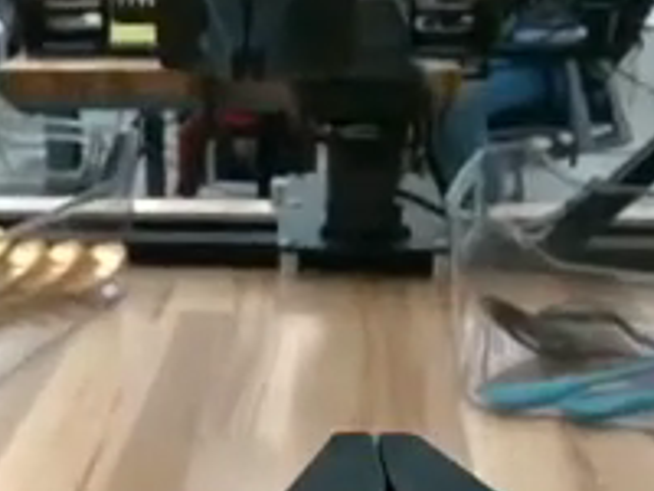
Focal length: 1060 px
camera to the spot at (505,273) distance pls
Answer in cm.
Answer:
74.2 cm
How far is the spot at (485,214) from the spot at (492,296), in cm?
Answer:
7.6 cm
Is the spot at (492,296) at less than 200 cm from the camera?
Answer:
yes
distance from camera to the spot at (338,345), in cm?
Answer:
63.1 cm
